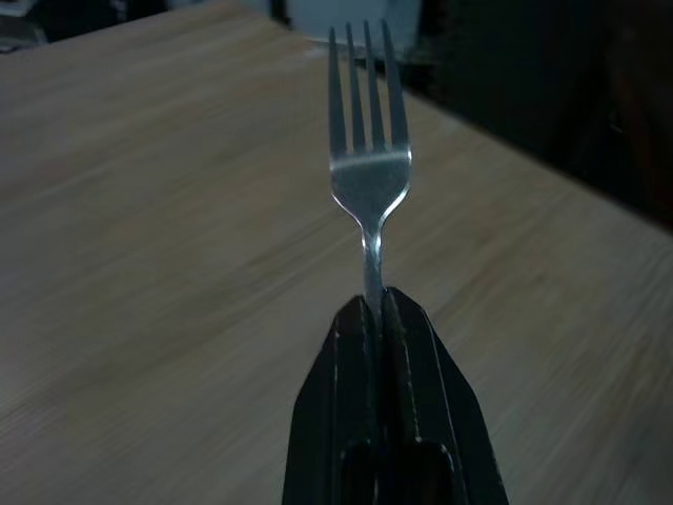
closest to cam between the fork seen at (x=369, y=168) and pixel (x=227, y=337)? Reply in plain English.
The fork seen at (x=369, y=168), it seems.
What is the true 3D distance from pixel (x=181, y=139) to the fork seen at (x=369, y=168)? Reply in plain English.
Straight line: 30.3 centimeters.
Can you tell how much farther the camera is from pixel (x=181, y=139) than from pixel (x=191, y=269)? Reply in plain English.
Roughly 9.2 centimeters farther from the camera.
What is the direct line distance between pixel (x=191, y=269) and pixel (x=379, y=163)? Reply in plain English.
Estimated: 19.8 centimeters.
